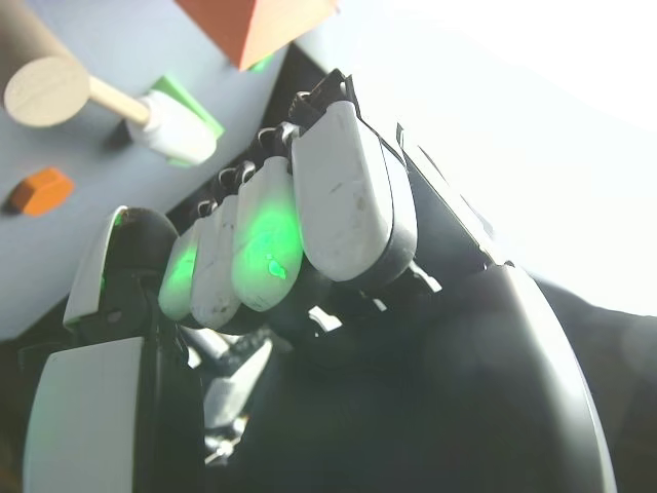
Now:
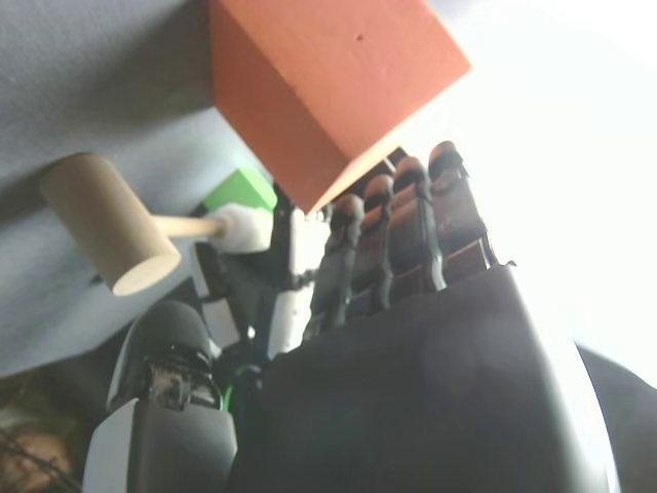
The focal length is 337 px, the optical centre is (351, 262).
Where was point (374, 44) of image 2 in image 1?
out of view
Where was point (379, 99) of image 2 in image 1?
out of view
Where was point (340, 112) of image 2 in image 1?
out of view
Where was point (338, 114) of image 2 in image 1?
out of view
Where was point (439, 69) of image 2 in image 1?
out of view
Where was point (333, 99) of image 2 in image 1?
out of view
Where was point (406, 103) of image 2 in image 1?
out of view
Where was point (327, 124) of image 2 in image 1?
out of view
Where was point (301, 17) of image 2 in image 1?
out of view
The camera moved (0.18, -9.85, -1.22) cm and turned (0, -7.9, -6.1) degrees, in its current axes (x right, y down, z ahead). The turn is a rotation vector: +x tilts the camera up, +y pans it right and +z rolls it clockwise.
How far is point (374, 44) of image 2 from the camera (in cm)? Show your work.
In image 1: out of view, so can't triangulate
Estimated depth ~ 16.9 cm
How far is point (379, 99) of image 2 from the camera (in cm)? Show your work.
In image 1: out of view, so can't triangulate
Estimated depth ~ 16.5 cm
